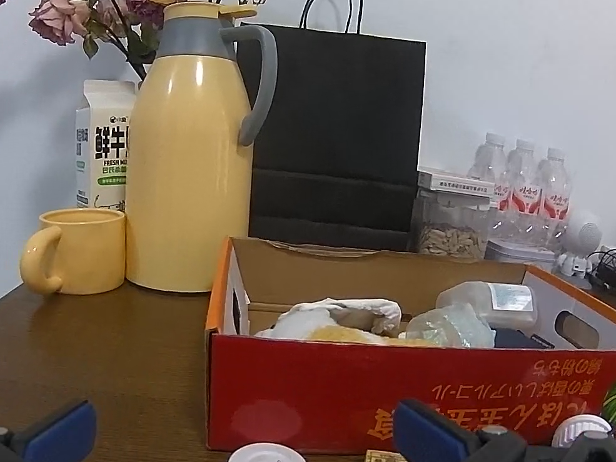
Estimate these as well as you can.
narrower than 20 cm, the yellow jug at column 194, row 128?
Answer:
Yes.
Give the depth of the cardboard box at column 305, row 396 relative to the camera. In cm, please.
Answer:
23.1 cm.
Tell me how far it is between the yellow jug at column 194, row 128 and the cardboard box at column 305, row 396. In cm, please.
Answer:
31.3 cm.
